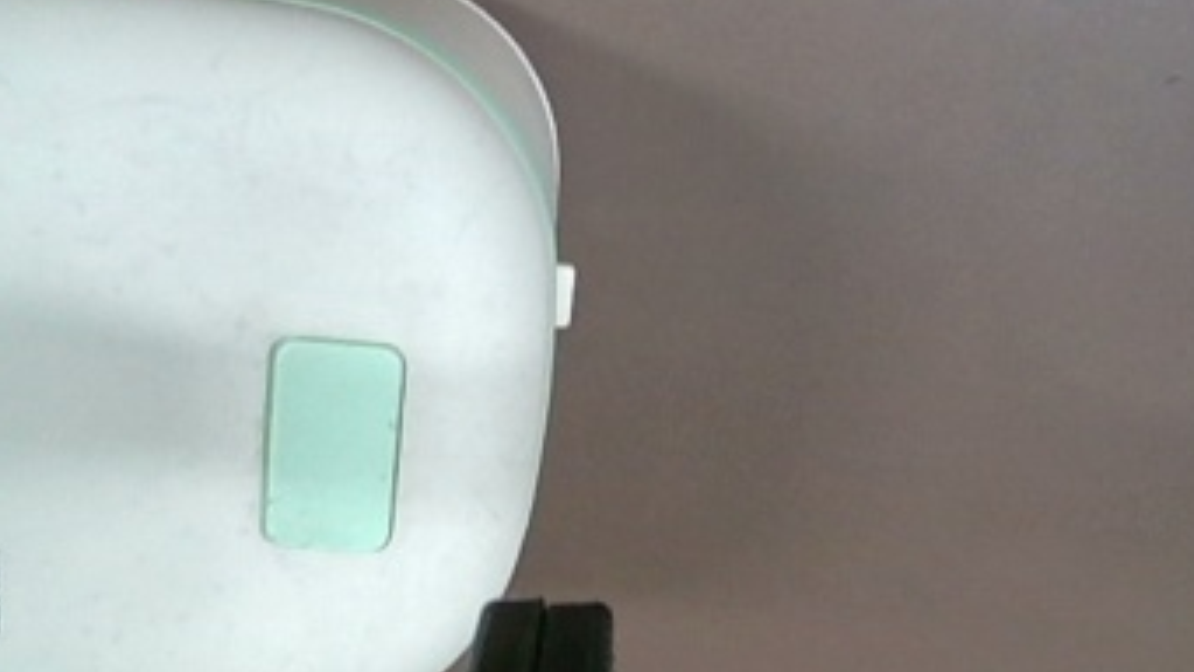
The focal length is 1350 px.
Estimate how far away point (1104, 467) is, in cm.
46.0
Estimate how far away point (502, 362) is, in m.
0.265
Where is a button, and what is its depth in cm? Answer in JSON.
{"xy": [334, 393], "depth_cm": 25.7}
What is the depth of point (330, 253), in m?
0.251
